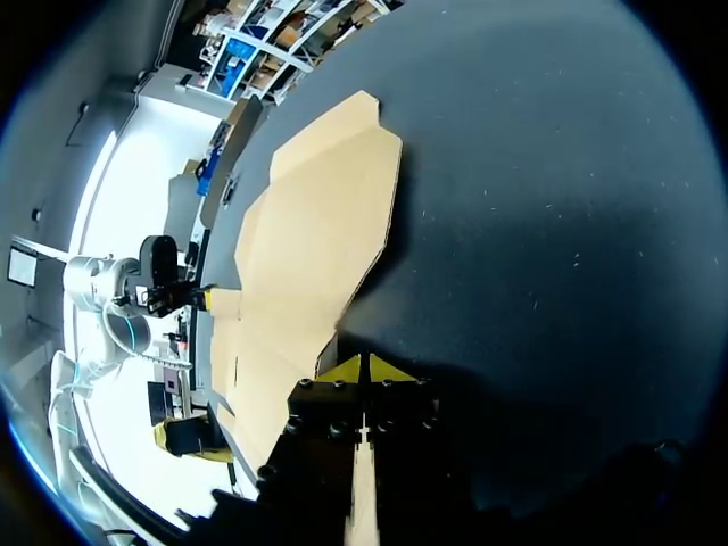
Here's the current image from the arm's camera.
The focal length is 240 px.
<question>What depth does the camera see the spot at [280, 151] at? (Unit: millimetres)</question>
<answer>260 millimetres from the camera.</answer>
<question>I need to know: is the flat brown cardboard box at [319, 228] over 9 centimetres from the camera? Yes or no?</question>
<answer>Yes</answer>
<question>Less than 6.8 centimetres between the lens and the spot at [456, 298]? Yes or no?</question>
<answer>No</answer>
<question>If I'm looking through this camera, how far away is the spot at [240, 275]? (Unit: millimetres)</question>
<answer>276 millimetres, roughly.</answer>
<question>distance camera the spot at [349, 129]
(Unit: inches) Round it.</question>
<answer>7 inches from the camera.</answer>
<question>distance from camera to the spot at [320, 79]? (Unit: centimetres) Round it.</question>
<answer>I'd say 28 centimetres.</answer>
